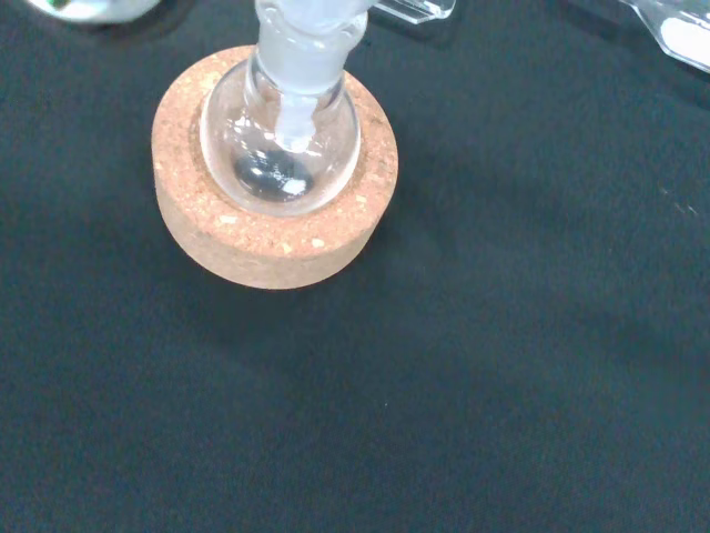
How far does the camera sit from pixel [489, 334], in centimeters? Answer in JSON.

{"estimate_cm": 24.2}

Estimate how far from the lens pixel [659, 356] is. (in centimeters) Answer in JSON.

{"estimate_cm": 25.5}

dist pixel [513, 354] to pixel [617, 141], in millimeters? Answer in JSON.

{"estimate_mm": 112}

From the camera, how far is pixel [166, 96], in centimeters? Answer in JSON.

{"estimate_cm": 21.4}

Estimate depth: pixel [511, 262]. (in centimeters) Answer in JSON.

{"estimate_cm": 25.6}

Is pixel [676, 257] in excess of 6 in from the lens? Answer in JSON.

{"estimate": true}

